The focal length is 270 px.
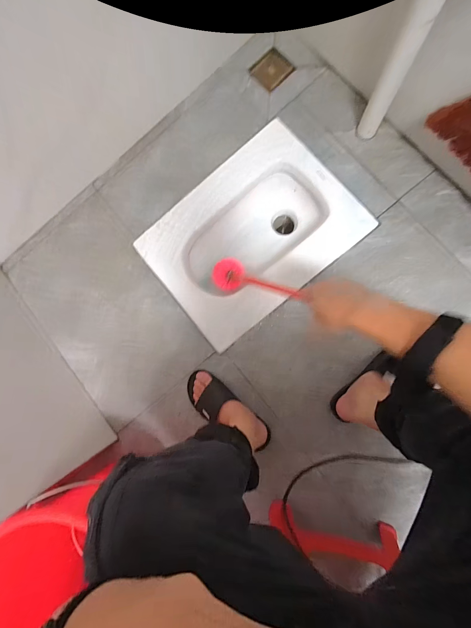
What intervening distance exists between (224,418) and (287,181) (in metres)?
0.682

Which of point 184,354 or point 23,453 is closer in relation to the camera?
point 23,453

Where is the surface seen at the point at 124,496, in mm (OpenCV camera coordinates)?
(-111, 184, 272)

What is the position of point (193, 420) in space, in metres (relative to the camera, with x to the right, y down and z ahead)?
(-0.111, 0.283, 0.718)

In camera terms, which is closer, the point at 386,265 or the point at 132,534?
the point at 132,534

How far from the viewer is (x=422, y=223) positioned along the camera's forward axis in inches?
27.08

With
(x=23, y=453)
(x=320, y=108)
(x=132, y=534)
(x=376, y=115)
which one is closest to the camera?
(x=132, y=534)

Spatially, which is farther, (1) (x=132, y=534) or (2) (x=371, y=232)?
(2) (x=371, y=232)

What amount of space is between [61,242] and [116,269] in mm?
209

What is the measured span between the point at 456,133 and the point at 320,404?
0.659 meters

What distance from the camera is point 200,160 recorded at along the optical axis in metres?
0.799

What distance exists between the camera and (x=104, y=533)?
0.254m

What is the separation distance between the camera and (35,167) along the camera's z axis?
0.687m

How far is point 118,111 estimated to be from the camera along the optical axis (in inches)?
28.06

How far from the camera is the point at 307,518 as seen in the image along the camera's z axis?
664 millimetres

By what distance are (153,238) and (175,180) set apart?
7.58 inches

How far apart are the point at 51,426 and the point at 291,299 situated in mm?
621

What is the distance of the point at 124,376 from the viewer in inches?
29.68

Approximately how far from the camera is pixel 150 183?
788mm

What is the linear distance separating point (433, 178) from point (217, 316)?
647mm

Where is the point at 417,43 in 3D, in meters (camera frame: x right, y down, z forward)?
(0.333, -0.495, 0.497)

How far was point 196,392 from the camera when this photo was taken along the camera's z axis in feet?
2.309

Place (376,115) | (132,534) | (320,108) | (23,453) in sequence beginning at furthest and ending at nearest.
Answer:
1. (320,108)
2. (376,115)
3. (23,453)
4. (132,534)
